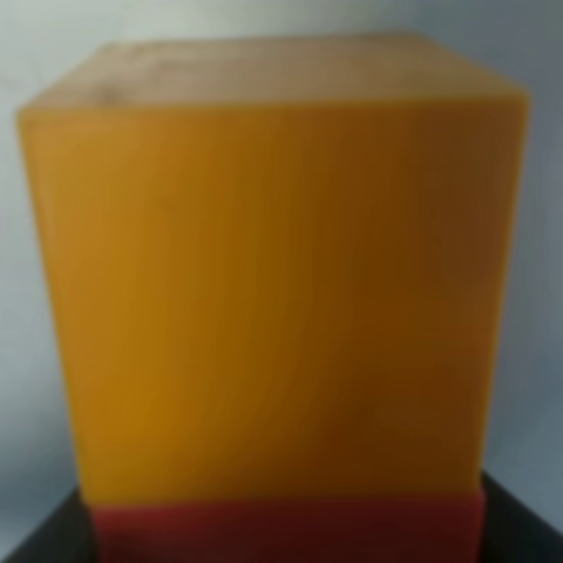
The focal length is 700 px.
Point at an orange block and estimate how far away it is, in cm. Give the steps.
Position in the image: (269, 282)
Edges: (51, 298), (501, 298)
Size in the image = 501 - 51 = 450 px
Actual size ≈ 4.6 cm
Depth = focal length * actual size / size in the image = 700 * 4.6 / 450 = 7.2 cm
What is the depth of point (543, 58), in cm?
9.3
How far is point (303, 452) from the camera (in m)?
0.081
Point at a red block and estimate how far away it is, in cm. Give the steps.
Position in the image: (287, 530)
Edges: (98, 542), (480, 526)
Size in the image = sqrt((480 - 98)^2 + (542 - 526)^2) = 382 px
Actual size ≈ 4.6 cm
Depth = focal length * actual size / size in the image = 700 * 4.6 / 382 = 8.4 cm
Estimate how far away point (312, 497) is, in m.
0.084
